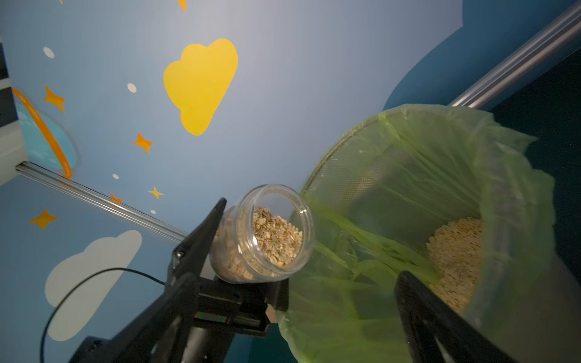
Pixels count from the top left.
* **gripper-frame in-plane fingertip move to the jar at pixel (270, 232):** 2 centimetres to the left / 5 centimetres down
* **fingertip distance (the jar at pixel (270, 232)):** 10 centimetres
